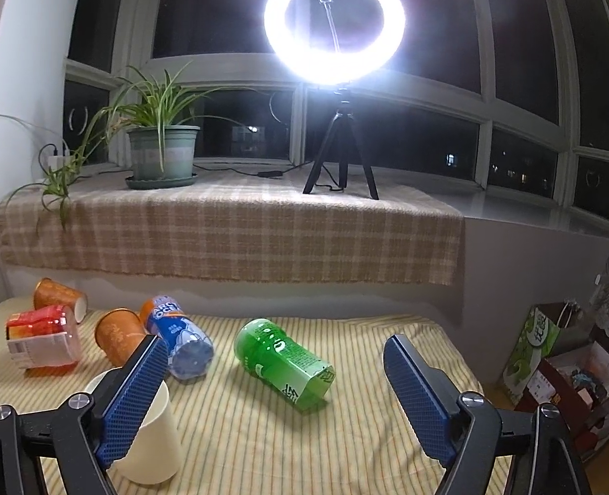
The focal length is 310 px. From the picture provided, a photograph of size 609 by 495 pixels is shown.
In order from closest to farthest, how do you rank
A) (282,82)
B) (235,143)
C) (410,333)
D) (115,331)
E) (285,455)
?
(285,455) < (115,331) < (410,333) < (282,82) < (235,143)

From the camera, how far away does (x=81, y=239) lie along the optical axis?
1.381 feet

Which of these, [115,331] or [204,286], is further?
[204,286]

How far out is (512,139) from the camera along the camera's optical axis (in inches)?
47.12

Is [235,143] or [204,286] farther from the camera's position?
[235,143]

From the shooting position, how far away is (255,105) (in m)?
1.100

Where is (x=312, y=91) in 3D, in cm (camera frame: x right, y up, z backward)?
(4.3, 59.9, -106.7)

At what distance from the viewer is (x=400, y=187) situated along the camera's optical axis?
2.177 ft

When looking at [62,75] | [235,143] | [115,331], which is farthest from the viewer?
[235,143]

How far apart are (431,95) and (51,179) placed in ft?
4.387

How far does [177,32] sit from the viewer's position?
92.2 cm

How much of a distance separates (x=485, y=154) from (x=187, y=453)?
1511 millimetres

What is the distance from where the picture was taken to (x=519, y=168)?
4.090 feet

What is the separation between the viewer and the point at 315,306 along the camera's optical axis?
0.503 meters

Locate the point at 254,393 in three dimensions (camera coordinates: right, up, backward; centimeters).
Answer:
(-5.6, -17.0, -32.3)

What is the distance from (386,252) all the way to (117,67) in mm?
1181

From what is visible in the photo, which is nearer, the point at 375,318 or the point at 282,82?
the point at 375,318

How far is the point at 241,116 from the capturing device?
111.4 centimetres

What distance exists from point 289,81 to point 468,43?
3.001ft

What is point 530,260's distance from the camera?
53.2cm

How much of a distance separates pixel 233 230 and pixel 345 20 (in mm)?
430

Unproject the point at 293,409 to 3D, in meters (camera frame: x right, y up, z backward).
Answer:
(-0.009, -0.180, -0.306)

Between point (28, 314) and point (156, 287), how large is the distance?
0.739ft
